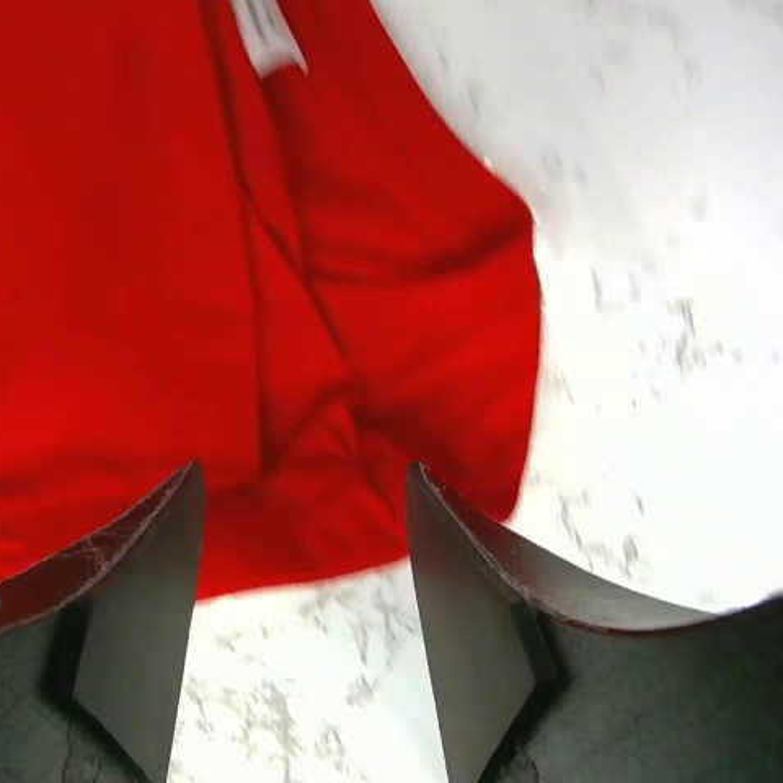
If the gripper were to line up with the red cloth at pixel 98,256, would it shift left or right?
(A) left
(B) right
(A) left

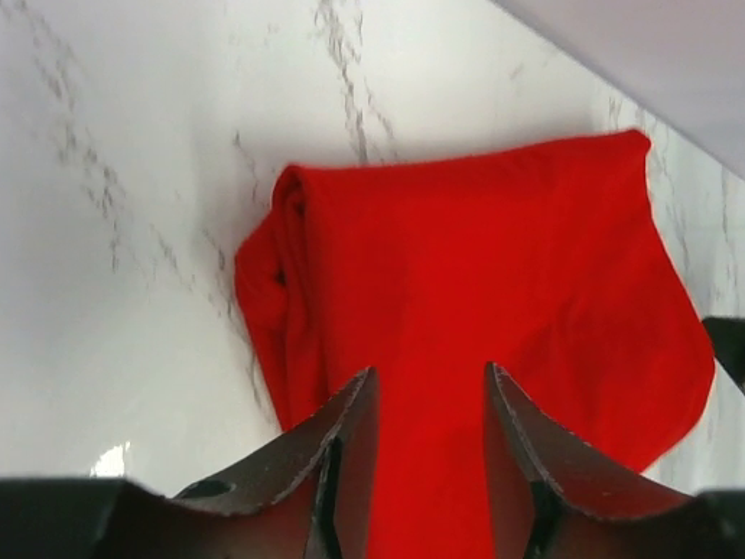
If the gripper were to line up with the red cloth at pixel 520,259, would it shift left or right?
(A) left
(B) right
(B) right

